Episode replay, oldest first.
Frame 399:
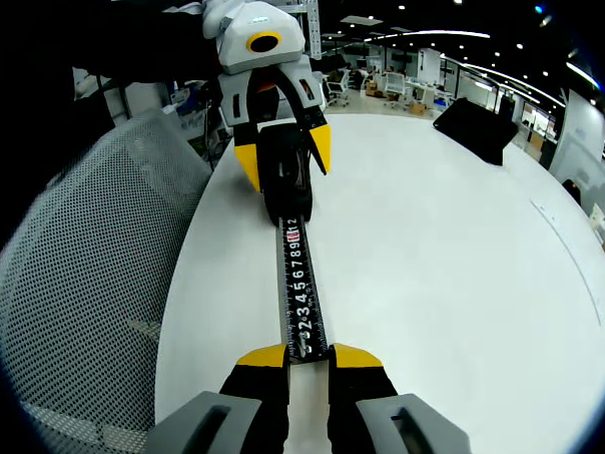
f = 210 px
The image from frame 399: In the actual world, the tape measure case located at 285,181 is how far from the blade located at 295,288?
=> I get 9.2 centimeters.
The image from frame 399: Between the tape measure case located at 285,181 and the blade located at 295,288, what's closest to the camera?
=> The nearer one is the blade.
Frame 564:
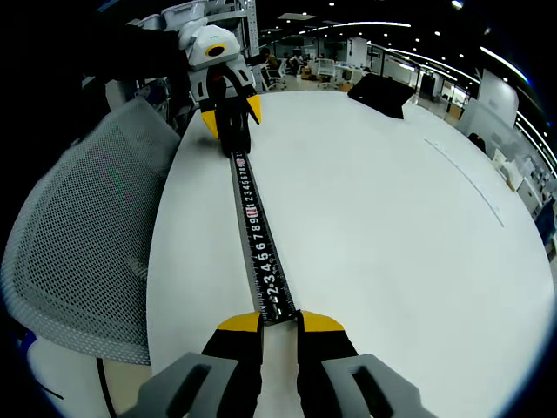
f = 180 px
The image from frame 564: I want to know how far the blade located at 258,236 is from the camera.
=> Somewhere near 16.2 centimeters.
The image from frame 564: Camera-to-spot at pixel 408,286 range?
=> Around 13.0 centimeters.
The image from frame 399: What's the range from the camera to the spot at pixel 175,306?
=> Its depth is about 14.7 centimeters.
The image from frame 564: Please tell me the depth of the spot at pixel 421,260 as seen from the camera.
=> About 14.4 centimeters.
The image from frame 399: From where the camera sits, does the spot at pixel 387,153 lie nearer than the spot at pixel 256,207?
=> no
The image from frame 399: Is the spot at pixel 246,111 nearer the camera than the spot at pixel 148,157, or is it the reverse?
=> Closer: the spot at pixel 246,111
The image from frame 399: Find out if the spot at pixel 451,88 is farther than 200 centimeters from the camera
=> yes
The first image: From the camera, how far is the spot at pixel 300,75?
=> 16.5 centimeters or so.
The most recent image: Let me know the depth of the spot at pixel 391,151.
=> Its depth is about 27.1 centimeters.
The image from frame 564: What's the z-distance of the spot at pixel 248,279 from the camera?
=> I'd say 14.3 centimeters.
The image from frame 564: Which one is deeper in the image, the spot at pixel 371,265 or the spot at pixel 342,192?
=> the spot at pixel 342,192
